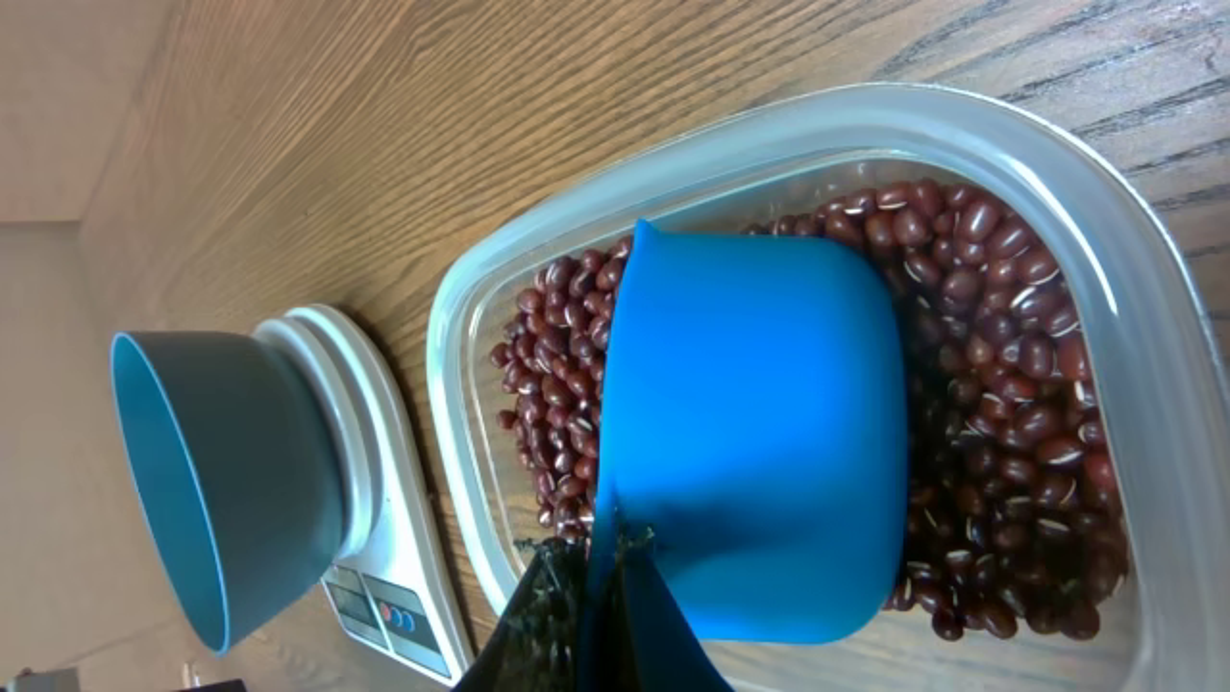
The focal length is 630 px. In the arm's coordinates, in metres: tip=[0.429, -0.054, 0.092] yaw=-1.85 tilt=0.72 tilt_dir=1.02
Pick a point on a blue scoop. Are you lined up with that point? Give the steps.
Blue scoop: at (754, 450)
Where the gripper would land, going straight down: (653, 540)
Offset right in the picture ~ 0.011 m
Offset up in the picture ~ 0.016 m
Picture right, in the arm's axes = (cos(yaw), sin(yaw)) = (cos(-1.85), sin(-1.85)) = (-0.276, -0.961)
Picture up, in the arm's axes = (-sin(yaw), cos(yaw)) = (0.961, -0.276)
Move = offset right * picture right + offset up * picture up = 0.011 * (-0.276, -0.961) + 0.016 * (0.961, -0.276) = (0.012, -0.015) m
Target = tip + move = (0.429, -0.054) + (0.012, -0.015) = (0.441, -0.069) m
Distance to move = sqrt(0.012**2 + (-0.015)**2) = 0.019 m
Lined up (within 0.02 m)? 0.019 < 0.02, so yes
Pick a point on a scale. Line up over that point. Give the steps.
Scale: at (387, 579)
Where the gripper would land, going straight down: (653, 540)
Offset right in the picture ~ -0.237 m
Offset up in the picture ~ -0.159 m
Picture right, in the arm's axes = (cos(yaw), sin(yaw)) = (cos(-1.85), sin(-1.85)) = (-0.276, -0.961)
Picture up, in the arm's axes = (-sin(yaw), cos(yaw)) = (0.961, -0.276)
Move = offset right * picture right + offset up * picture up = -0.237 * (-0.276, -0.961) + (-0.159) * (0.961, -0.276) = (-0.087, 0.272) m
Target = tip + move = (0.429, -0.054) + (-0.087, 0.272) = (0.342, 0.218) m
Distance to move = sqrt((-0.087)**2 + 0.272**2) = 0.286 m
Lined up to begin with (within 0.02 m)? 0.286 >= 0.02, so no
